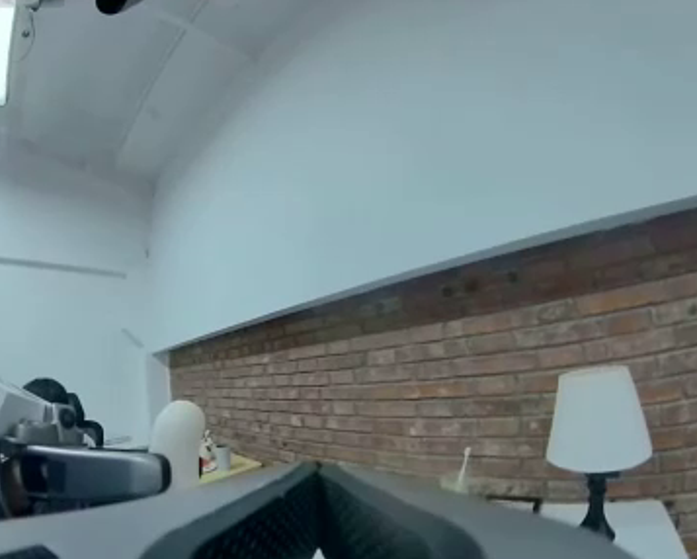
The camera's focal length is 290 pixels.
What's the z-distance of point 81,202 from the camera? 2104 millimetres
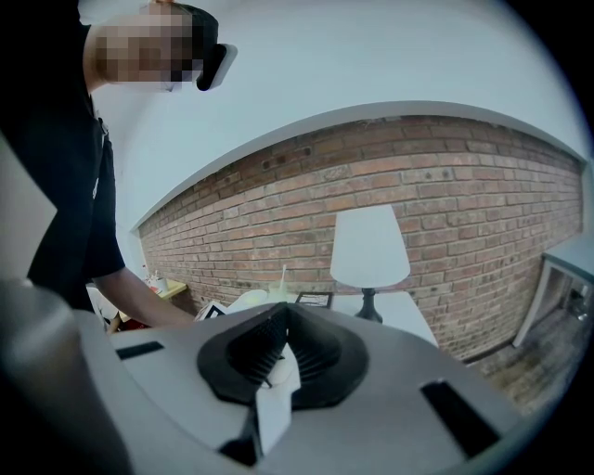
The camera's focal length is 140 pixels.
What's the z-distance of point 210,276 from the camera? 862 millimetres
